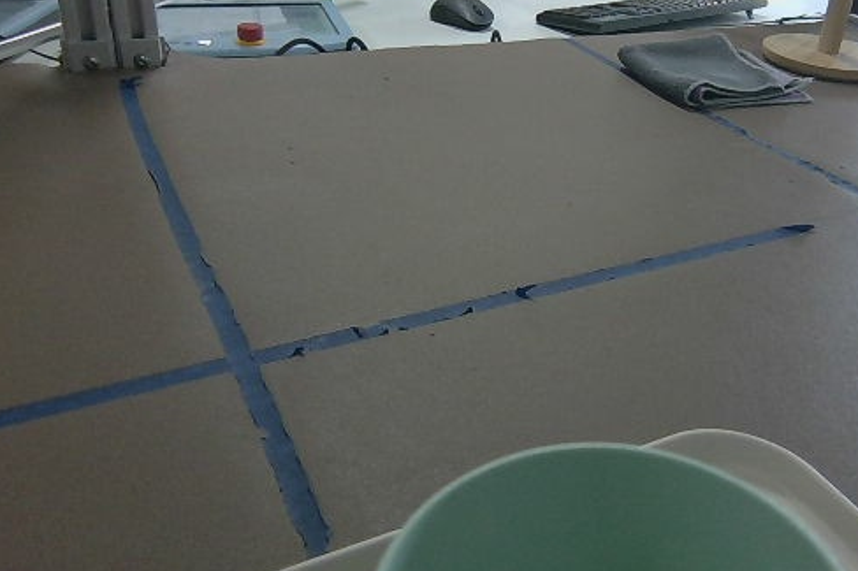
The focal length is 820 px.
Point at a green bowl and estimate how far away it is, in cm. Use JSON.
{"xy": [568, 545], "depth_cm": 18.4}
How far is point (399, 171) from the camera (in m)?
0.499
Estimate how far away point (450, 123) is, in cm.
58.0
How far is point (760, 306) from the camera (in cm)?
39.9
